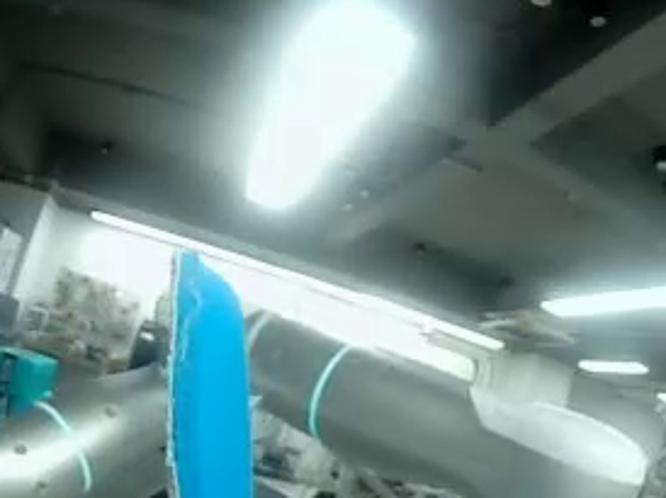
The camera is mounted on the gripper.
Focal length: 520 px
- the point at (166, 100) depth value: 3.901 meters
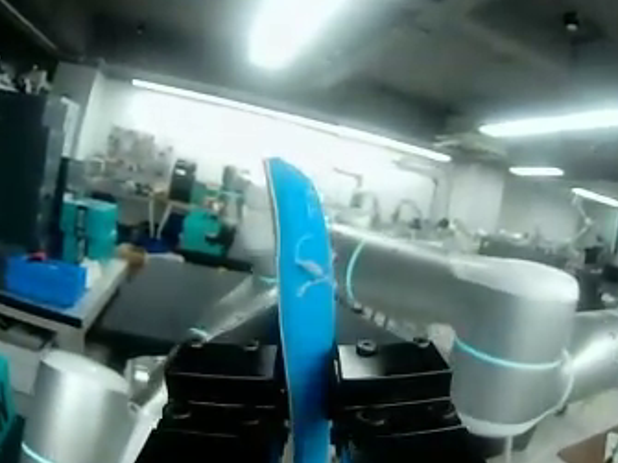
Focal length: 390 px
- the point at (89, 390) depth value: 0.302 meters
